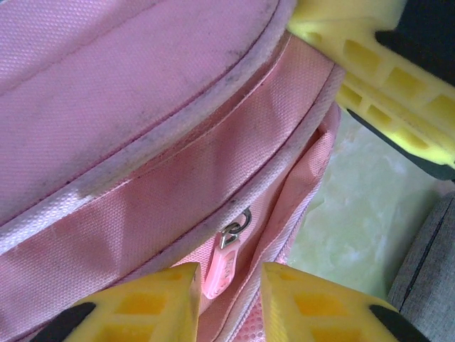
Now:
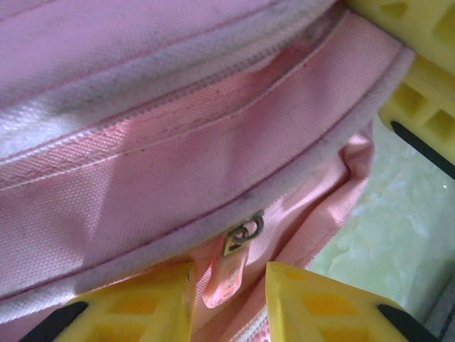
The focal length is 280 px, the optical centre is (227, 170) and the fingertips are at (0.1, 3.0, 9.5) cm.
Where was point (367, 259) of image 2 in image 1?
[343, 207]
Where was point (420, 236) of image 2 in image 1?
[398, 173]
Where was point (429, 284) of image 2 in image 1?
[408, 218]
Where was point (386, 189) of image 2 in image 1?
[358, 132]
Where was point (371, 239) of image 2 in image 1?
[345, 187]
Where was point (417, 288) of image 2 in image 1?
[397, 225]
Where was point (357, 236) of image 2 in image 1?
[331, 187]
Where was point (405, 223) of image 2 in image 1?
[380, 164]
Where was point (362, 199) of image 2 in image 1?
[333, 148]
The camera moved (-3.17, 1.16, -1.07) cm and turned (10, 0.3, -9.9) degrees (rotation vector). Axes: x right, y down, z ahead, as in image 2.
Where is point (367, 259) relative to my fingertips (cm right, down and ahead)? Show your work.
Match in image 1: (343, 207)
Lens distortion: small
With the camera's turn undone = (343, 207) rotated by (-10, -0.3, 9.9) degrees = (334, 279)
Shift in x = 334 - 367 = -33 px
Pixels from centre = 334 - 227 = 107 px
Depth = (focal length * move right - pixels from centre * move ahead) / shift = (280 * (-3.17) - 107 * (-1.07)) / (-33) = (-887.6 - (-114.49)) / (-33) = -773.11 / (-33) = 23.4 cm
Right of the camera = (x - centre x) * depth / focal length = (367 - 227) * 23.4 / 280 = 11.7 cm
Down from the camera = (y - centre y) * depth / focal length = (259 - 170) * 23.4 / 280 = 7.4 cm
From the fingertips = (right, down, depth) - fingertips = (11.7, 7.4, 23.4) - (0.1, 3.0, 9.5) = (11.6, 4.4, 13.9) cm
Between the fingers? no
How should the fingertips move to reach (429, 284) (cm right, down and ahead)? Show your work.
Match in image 1: (408, 218)
Lens distortion: small
With the camera's turn undone = (408, 218) rotated by (-10, -0.3, 9.9) degrees = (400, 303)
Shift in x = 400 - 429 = -29 px
Pixels from centre = 400 - 227 = 173 px
Depth = (focal length * move right - pixels from centre * move ahead) / shift = (280 * (-3.17) - 173 * (-1.07)) / (-29) = (-887.6 - (-185.11)) / (-29) = -702.49 / (-29) = 24.2 cm
Right of the camera = (x - centre x) * depth / focal length = (429 - 227) * 24.2 / 280 = 17.5 cm
Down from the camera = (y - centre y) * depth / focal length = (284 - 170) * 24.2 / 280 = 9.9 cm
From the fingertips = (right, down, depth) - fingertips = (17.5, 9.9, 24.2) - (0.1, 3.0, 9.5) = (17.4, 6.9, 14.7) cm
Between the fingers? no
